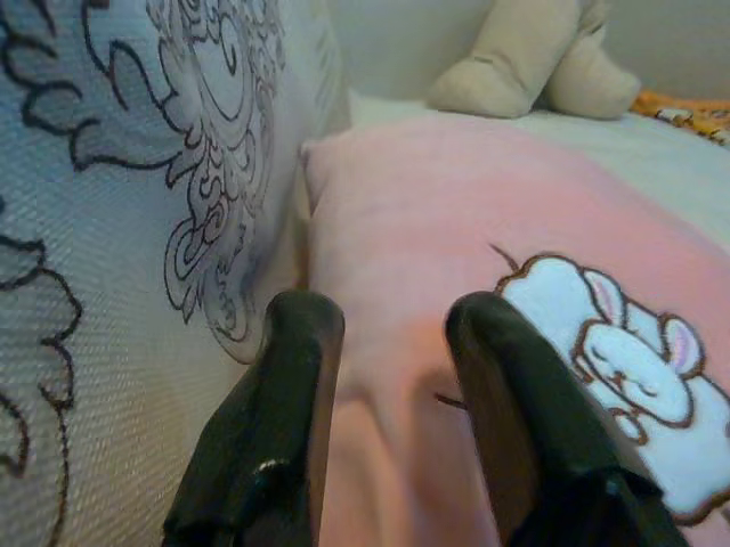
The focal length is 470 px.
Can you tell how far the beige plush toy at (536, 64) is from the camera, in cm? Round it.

99 cm

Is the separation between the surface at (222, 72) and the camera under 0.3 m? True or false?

true

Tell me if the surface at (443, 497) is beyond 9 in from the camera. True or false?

false

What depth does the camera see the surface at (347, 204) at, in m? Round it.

0.25 m

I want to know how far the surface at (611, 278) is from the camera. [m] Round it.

0.17 m

